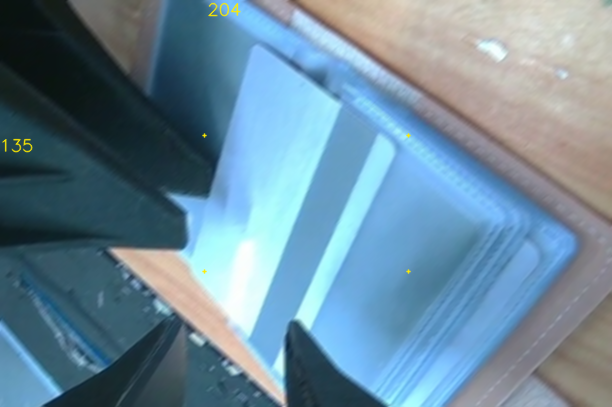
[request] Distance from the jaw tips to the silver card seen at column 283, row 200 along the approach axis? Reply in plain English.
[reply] The forward distance from the fingertips along the tool axis to the silver card seen at column 283, row 200 is 4.2cm.
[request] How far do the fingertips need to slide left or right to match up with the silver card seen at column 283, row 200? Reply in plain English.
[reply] The left/right displacement of the silver card seen at column 283, row 200 relative to the tool tip is 1.4cm right.
